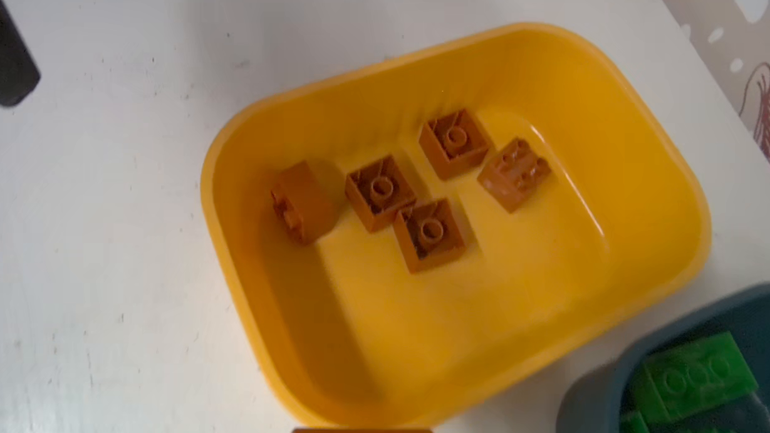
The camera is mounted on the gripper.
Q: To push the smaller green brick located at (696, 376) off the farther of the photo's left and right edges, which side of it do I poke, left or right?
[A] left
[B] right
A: B
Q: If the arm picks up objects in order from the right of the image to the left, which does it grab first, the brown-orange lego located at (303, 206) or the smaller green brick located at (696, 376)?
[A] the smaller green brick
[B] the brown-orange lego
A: A
